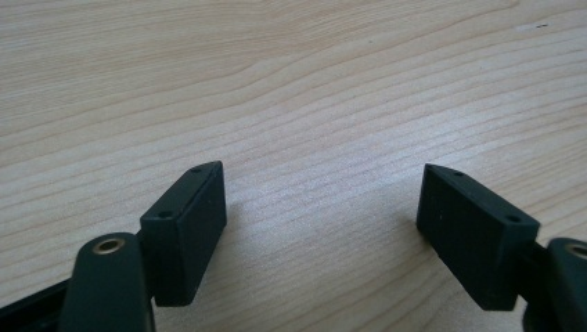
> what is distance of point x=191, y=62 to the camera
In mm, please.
149 mm
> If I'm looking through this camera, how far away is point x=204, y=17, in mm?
166 mm
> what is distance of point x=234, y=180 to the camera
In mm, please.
120 mm
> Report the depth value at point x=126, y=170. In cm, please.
12.1 cm
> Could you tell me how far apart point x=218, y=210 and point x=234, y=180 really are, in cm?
3.5 cm
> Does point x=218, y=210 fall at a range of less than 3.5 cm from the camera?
No
